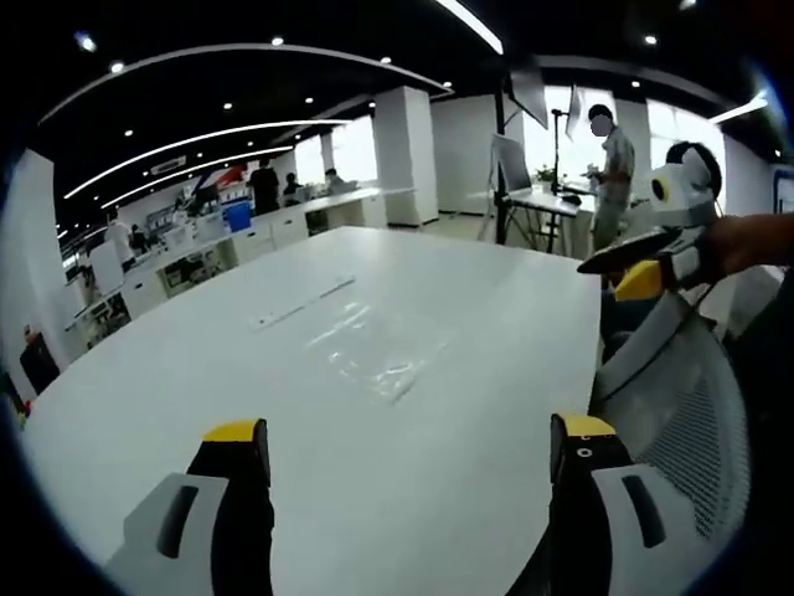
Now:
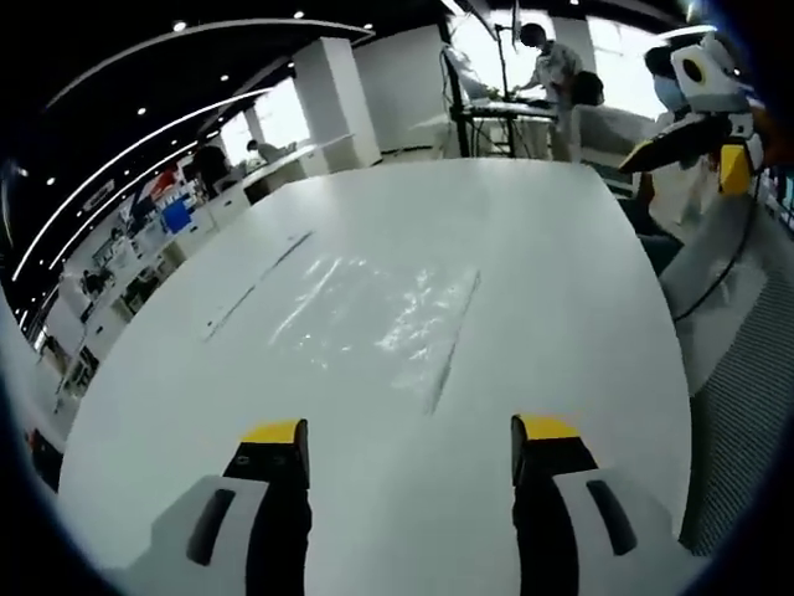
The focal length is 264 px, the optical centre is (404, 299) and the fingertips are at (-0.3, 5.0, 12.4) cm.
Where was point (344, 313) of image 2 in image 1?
[363, 343]
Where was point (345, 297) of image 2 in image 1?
[367, 333]
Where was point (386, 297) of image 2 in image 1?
[394, 339]
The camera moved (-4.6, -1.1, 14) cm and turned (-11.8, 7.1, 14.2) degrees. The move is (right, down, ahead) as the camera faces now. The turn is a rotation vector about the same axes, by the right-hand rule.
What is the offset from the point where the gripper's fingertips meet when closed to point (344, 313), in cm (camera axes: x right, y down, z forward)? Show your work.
In image 1: (363, 343)
Lens distortion: too large to triangulate
Depth ≈ 29.1 cm
Right of the camera ≈ -6.8 cm
Down from the camera ≈ 1.6 cm
Offset = (right, down, depth) − fingertips = (-6.8, 1.6, 29.1) − (-0.3, 5.0, 12.4) = (-6.5, -3.4, 16.7) cm
Between the fingers? no
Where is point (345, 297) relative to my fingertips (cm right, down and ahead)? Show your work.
In image 1: (367, 333)
Lens distortion: small
Without the rotation = (367, 333) rotated by (11.8, -7.1, -14.2) degrees = (337, 291)
Shift in x = 337 − 345 = -8 px, too small to triangulate
Depth ≈ 31.3 cm
Right of the camera = (x − centre x) × depth ÷ focal length = (345 − 404) × 31.3 ÷ 264 = -7.0 cm
Down from the camera = (y − centre y) × depth ÷ focal length = (297 − 299) × 31.3 ÷ 264 = -0.2 cm
Offset = (right, down, depth) − fingertips = (-7.0, -0.2, 31.3) − (-0.3, 5.0, 12.4) = (-6.7, -5.2, 18.9) cm
Between the fingers? no
